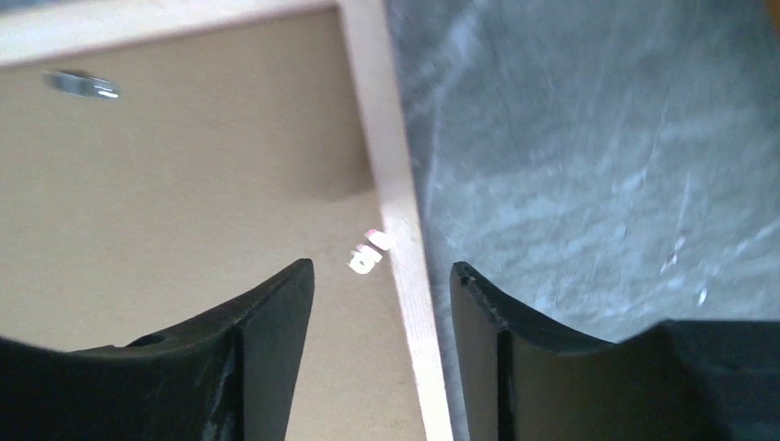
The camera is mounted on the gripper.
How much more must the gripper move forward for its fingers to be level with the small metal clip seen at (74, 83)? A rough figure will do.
Approx. 7 centimeters.
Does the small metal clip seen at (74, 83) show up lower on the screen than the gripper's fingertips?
No.
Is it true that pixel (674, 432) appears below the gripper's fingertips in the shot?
Yes.
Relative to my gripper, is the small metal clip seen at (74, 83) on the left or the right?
Left.
